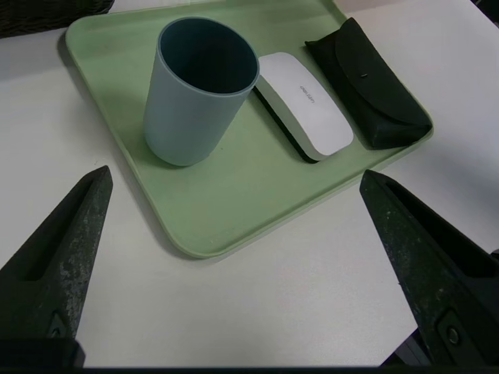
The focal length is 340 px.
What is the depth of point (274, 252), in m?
0.292
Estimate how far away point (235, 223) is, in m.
0.292
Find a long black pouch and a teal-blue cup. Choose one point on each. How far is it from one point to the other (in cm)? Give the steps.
Long black pouch: at (393, 121), depth ≈ 36.9 cm
Teal-blue cup: at (206, 60), depth ≈ 26.5 cm
Difference in the image plane ≈ 20.8 cm
Depth difference = 36.9 − 26.5 = 10.4 cm
Distance = √(difference in the image plane² + depth difference²) = √(20.8² + 10.4²) = 23.3 cm
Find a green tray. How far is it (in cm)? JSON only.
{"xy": [222, 199], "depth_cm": 29.8}
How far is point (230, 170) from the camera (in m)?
0.315
